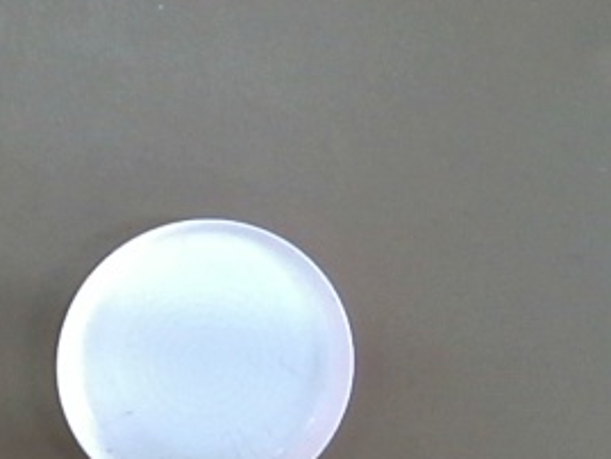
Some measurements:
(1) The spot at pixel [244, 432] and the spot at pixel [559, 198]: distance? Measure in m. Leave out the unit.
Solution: 0.251
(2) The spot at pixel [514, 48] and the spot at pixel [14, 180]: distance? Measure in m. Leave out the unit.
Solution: 0.320
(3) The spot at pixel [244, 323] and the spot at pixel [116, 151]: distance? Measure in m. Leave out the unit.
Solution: 0.134
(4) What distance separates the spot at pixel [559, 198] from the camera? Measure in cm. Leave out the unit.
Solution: 60.3
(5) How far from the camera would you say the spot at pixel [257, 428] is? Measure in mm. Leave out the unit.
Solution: 567
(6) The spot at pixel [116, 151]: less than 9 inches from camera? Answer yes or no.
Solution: no
